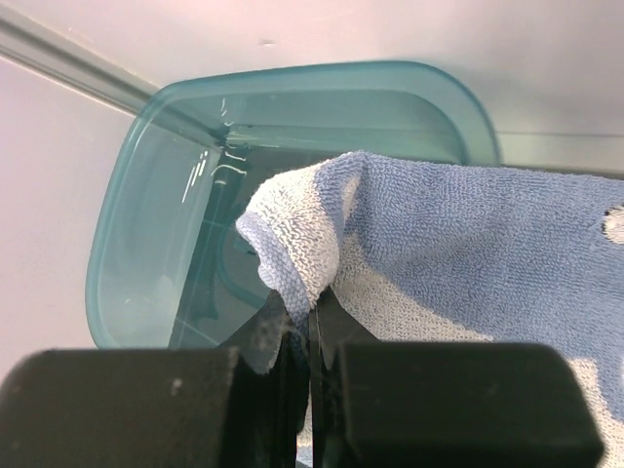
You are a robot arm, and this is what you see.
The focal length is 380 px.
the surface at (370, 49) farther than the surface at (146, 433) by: 7 inches
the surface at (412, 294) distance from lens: 6 inches
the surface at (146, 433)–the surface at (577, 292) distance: 6 inches
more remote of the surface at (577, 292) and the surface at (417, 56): The surface at (417, 56)
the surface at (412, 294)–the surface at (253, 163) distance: 11 inches
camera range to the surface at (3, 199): 13 inches
